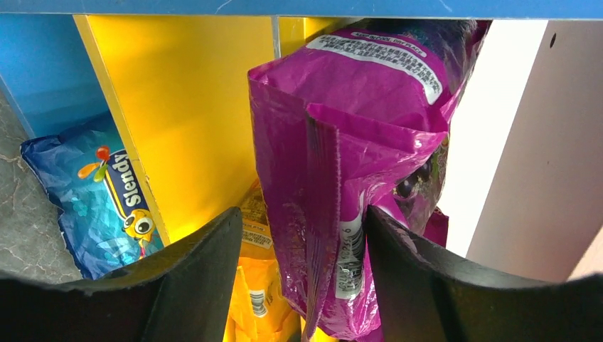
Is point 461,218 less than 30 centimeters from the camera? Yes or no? no
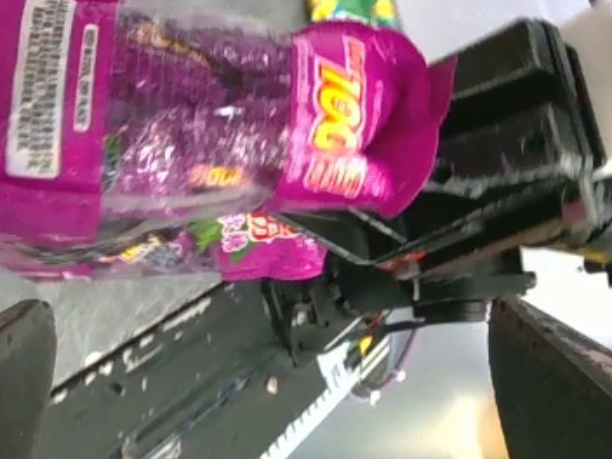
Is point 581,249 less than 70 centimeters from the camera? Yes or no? yes
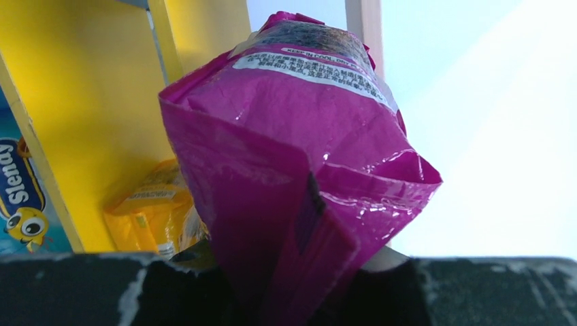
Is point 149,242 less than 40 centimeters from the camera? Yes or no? yes
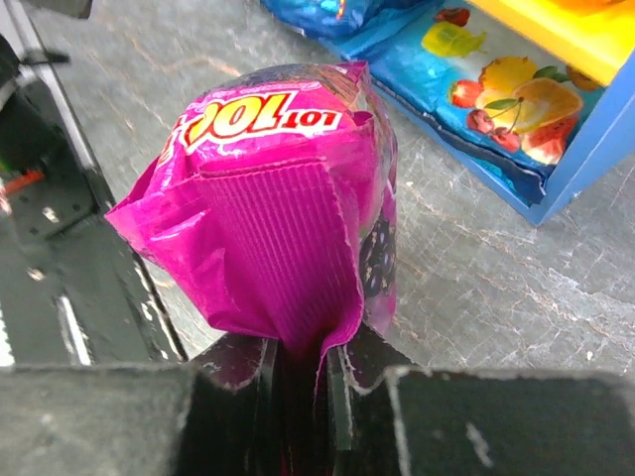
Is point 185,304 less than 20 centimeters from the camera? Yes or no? no
